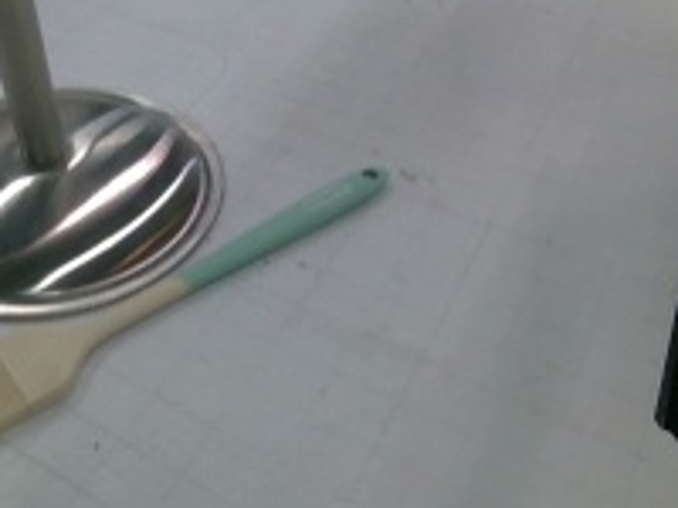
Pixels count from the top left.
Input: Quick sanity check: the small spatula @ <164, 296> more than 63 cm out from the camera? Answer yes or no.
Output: no
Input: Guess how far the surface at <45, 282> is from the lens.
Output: 25.9 cm, roughly.
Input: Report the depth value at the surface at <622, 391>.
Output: Roughly 26.2 cm from the viewpoint.
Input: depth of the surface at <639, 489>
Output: Approximately 23.7 cm.
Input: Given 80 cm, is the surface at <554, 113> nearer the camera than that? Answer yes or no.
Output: yes
